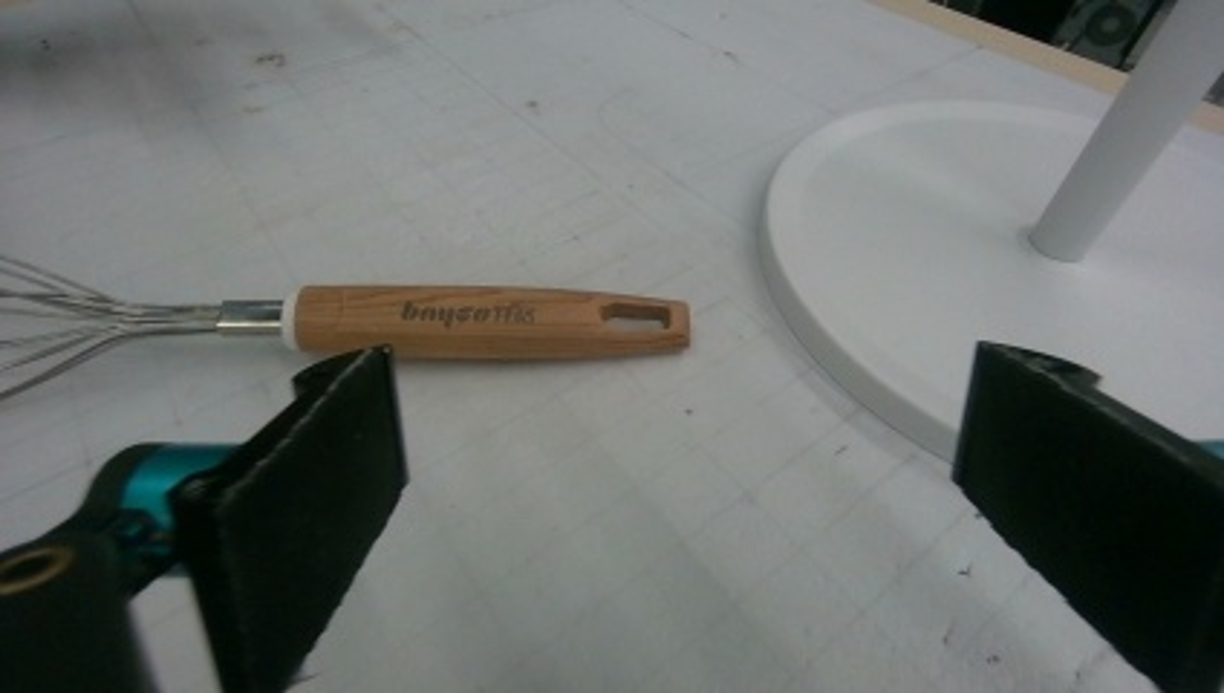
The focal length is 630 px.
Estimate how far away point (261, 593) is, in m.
0.062
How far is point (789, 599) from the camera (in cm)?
14.8
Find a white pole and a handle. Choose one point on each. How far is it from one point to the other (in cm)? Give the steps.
White pole: at (1179, 67), depth ≈ 17.0 cm
Handle: at (497, 324), depth ≈ 18.7 cm
Offset across the image ≈ 20.1 cm
Depth offset = 18.7 - 17.0 = 1.7 cm
Straight-line distance = √(offset across the image² + depth offset²) = √(20.1² + 1.7²) = 20.2 cm
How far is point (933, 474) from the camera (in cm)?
16.9
